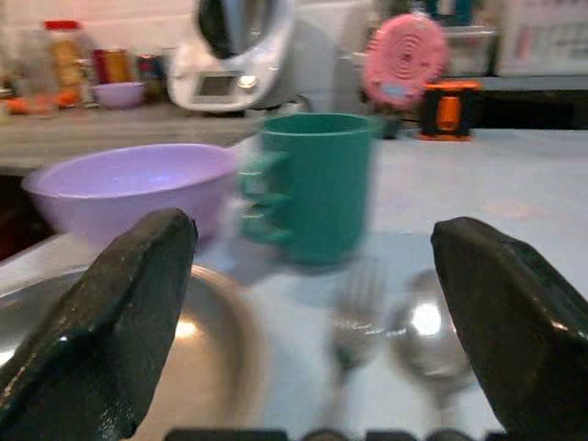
the fork or the point at (x=549, y=330) farther away: the fork
camera-to-point at (x=48, y=115) distance: 94.5cm
camera range to the spoon: 17.1cm
the point at (x=357, y=401) distance from lens: 15.8cm
